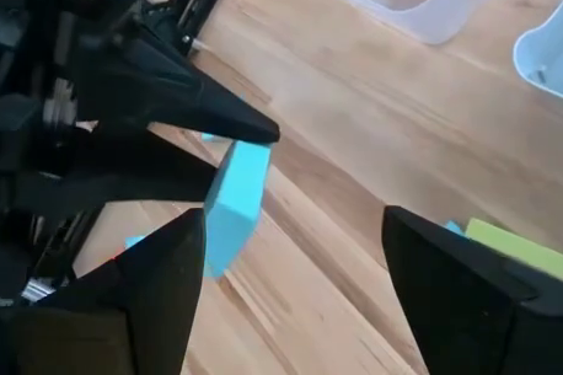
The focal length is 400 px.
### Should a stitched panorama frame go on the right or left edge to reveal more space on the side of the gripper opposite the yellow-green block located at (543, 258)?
left

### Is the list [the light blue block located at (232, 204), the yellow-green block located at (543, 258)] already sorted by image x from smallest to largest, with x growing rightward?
yes

